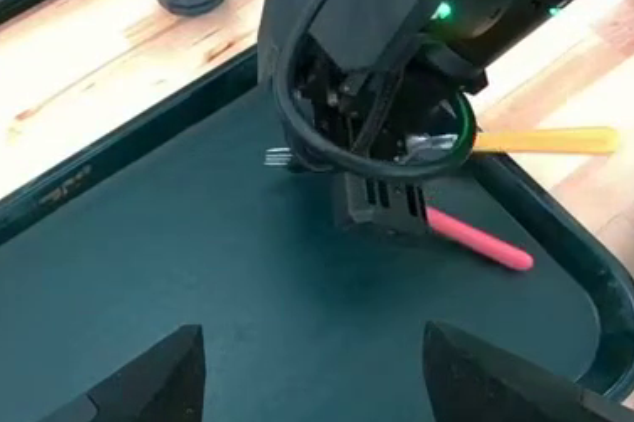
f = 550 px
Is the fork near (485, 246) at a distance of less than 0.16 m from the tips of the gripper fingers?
no
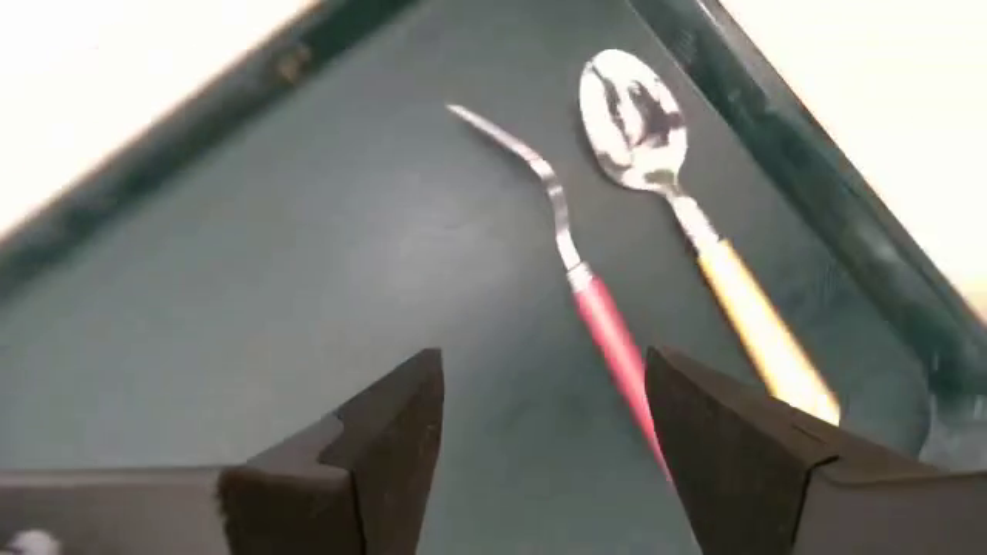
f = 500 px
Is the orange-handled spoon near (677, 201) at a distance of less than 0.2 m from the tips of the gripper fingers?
yes
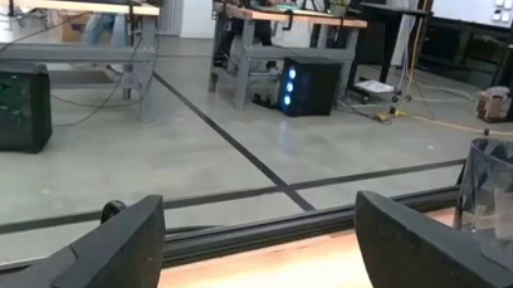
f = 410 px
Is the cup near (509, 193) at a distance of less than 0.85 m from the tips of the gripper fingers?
yes
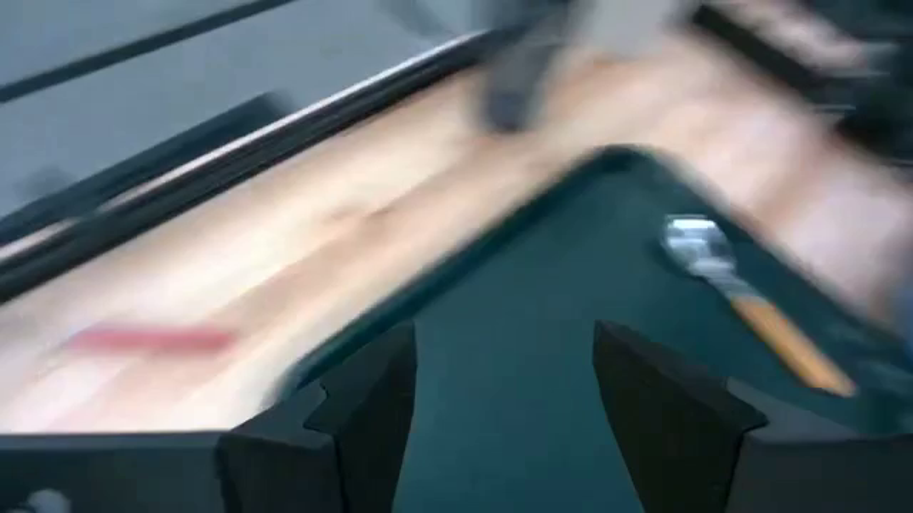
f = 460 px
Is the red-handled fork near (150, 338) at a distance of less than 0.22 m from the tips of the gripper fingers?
no
